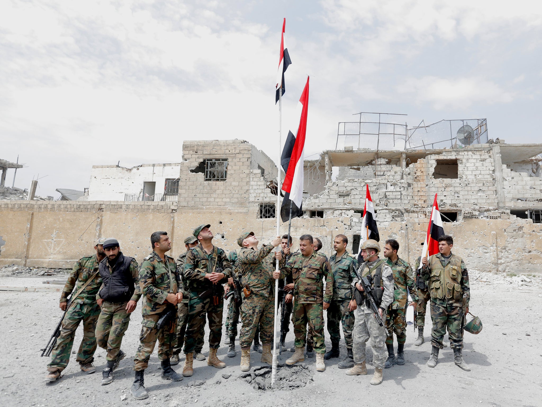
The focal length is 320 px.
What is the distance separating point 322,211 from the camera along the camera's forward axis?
1351cm

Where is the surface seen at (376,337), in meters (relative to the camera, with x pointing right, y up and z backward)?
(1.31, -1.66, -3.92)

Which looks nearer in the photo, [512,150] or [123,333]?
[123,333]

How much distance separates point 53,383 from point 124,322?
1.06 meters

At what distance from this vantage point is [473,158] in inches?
504

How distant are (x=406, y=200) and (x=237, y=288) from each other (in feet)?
33.2

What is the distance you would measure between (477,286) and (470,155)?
534 cm

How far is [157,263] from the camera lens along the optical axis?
3.91 metres

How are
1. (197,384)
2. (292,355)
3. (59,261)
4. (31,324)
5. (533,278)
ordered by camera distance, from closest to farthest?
(197,384) → (292,355) → (31,324) → (533,278) → (59,261)

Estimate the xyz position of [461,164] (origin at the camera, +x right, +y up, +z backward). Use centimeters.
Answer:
(773, 156, -1282)

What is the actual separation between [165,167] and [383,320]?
26.1 meters

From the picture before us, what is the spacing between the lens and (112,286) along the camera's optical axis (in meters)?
3.98

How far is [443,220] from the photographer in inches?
510

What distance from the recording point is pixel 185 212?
1421 cm

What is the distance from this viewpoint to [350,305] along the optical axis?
4.21 meters

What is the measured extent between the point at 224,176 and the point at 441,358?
440 inches

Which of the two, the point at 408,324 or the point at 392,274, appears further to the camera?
the point at 408,324

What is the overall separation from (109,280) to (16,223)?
15482 mm

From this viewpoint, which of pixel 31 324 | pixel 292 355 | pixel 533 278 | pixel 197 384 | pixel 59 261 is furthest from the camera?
pixel 59 261

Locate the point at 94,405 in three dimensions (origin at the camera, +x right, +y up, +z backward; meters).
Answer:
(-1.87, -2.13, -3.34)

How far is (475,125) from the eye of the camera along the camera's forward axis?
14.8 meters

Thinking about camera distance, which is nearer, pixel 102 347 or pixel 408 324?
pixel 102 347

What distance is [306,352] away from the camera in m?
4.82
